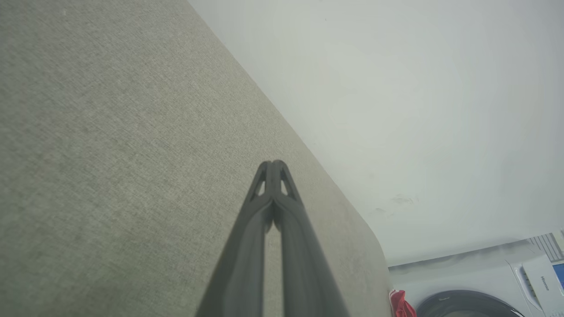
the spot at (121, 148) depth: 162 mm
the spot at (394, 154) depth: 723 mm
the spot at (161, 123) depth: 200 mm
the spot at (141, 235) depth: 149 mm
